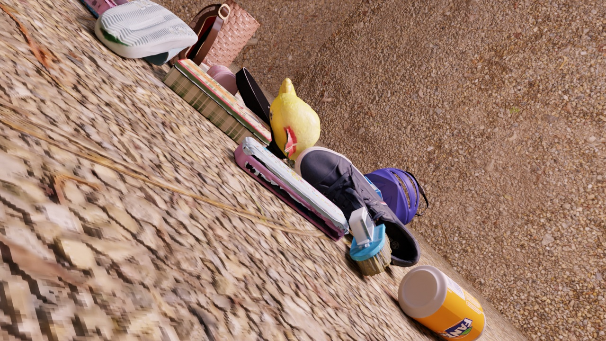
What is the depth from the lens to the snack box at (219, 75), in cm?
115.5
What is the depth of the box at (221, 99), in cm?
76.6
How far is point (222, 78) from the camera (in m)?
0.983
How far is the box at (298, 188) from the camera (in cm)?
66.7
